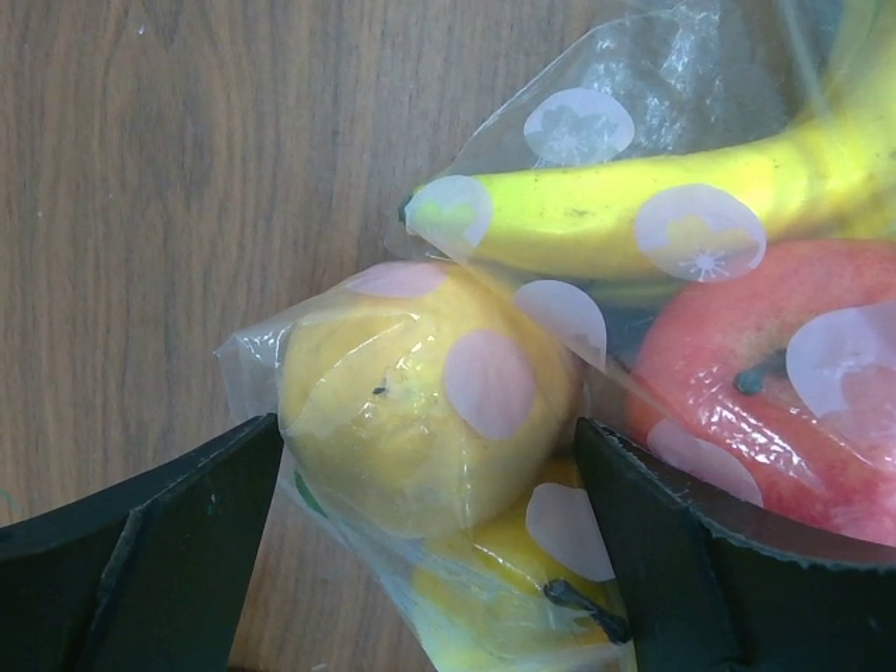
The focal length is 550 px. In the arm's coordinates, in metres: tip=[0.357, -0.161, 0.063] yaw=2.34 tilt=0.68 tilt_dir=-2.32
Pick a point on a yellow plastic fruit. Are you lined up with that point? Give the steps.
Yellow plastic fruit: pixel (427, 398)
Going straight down, the gripper lands at: (426, 430)
Error right in the image: about 0.003 m
Error up in the image: about 0.017 m
Image right, in the arm's axes = (cos(yaw), sin(yaw)) = (cos(2.34), sin(2.34)) = (-0.696, 0.718)
Image up, in the arm's axes = (-sin(yaw), cos(yaw)) = (-0.718, -0.696)
Move = error right * image right + error up * image up = 0.003 * (-0.696, 0.718) + 0.017 * (-0.718, -0.696) = (-0.014, -0.010) m
Goal = tip + move = (0.357, -0.161) + (-0.014, -0.010) = (0.343, -0.171) m
Distance to move = sqrt((-0.014)^2 + (-0.010)^2) = 0.017 m
Lined up (within 0.02 m)? 0.017 < 0.02, so yes
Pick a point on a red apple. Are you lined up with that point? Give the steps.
Red apple: pixel (763, 371)
Going straight down, the gripper lands at: (426, 430)
Error right in the image: about 0.070 m
Error up in the image: about 0.026 m
Image right, in the arm's axes = (cos(yaw), sin(yaw)) = (cos(2.34), sin(2.34)) = (-0.696, 0.718)
Image up, in the arm's axes = (-sin(yaw), cos(yaw)) = (-0.718, -0.696)
Move = error right * image right + error up * image up = 0.070 * (-0.696, 0.718) + 0.026 * (-0.718, -0.696) = (-0.067, 0.032) m
Goal = tip + move = (0.357, -0.161) + (-0.067, 0.032) = (0.290, -0.129) m
Distance to move = sqrt((-0.067)^2 + 0.032^2) = 0.074 m
Lined up (within 0.02 m)? 0.074 >= 0.02, so no
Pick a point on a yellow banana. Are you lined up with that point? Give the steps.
Yellow banana: pixel (819, 178)
Going straight down, the gripper lands at: (426, 430)
Error right in the image: about 0.087 m
Error up in the image: about 0.065 m
Image right, in the arm's axes = (cos(yaw), sin(yaw)) = (cos(2.34), sin(2.34)) = (-0.696, 0.718)
Image up, in the arm's axes = (-sin(yaw), cos(yaw)) = (-0.718, -0.696)
Move = error right * image right + error up * image up = 0.087 * (-0.696, 0.718) + 0.065 * (-0.718, -0.696) = (-0.107, 0.017) m
Goal = tip + move = (0.357, -0.161) + (-0.107, 0.017) = (0.250, -0.144) m
Distance to move = sqrt((-0.107)^2 + 0.017^2) = 0.108 m
Lined up (within 0.02 m)? 0.108 >= 0.02, so no
